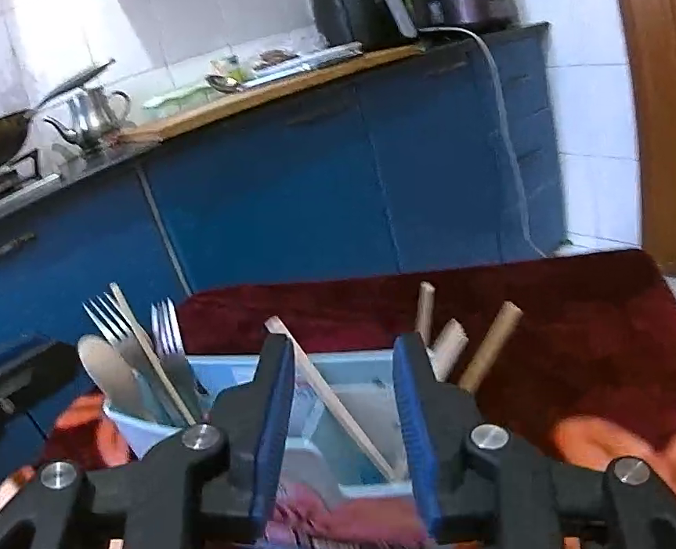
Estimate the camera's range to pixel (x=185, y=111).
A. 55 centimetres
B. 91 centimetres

B. 91 centimetres

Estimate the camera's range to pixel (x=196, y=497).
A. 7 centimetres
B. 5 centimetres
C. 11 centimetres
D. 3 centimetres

A. 7 centimetres

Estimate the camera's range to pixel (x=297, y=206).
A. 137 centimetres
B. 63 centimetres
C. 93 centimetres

C. 93 centimetres

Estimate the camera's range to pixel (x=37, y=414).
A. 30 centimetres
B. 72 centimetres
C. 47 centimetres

B. 72 centimetres

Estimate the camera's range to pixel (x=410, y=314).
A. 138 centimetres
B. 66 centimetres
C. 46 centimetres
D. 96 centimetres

C. 46 centimetres

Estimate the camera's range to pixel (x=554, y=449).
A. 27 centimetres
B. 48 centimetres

A. 27 centimetres

